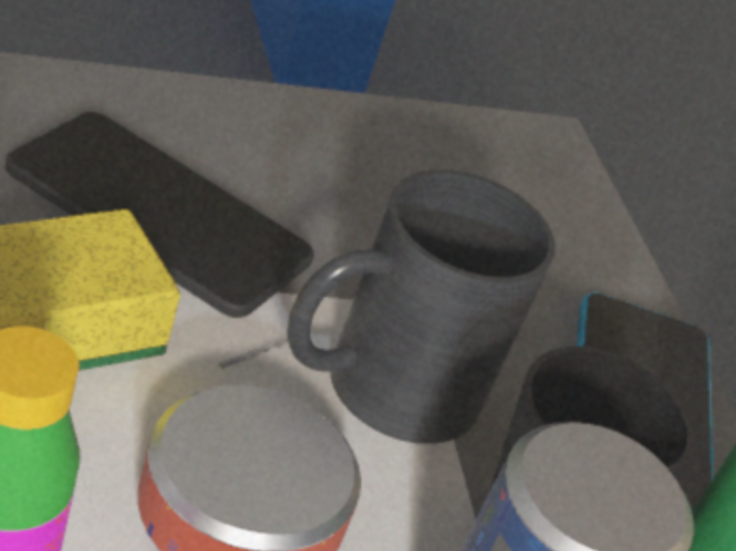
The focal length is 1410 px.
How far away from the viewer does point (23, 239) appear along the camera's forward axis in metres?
0.603

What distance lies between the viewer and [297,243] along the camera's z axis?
70.2cm

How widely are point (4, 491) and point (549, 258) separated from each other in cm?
26.0

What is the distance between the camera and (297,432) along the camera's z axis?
566 mm

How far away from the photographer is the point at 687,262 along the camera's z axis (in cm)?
198.6

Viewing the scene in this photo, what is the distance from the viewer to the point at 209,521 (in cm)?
52.0

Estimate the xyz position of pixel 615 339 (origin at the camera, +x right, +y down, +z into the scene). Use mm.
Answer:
(126, 33, 715)

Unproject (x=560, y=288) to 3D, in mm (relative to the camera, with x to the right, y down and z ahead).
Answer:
(102, 7, 749)

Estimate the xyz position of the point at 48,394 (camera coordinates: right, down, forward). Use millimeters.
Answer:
(-93, 35, 413)

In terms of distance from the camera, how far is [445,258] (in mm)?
652

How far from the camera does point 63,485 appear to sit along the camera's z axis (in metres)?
0.439

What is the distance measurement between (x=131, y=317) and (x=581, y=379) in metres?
0.190

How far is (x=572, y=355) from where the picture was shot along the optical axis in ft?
1.859

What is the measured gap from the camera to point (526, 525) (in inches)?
17.56
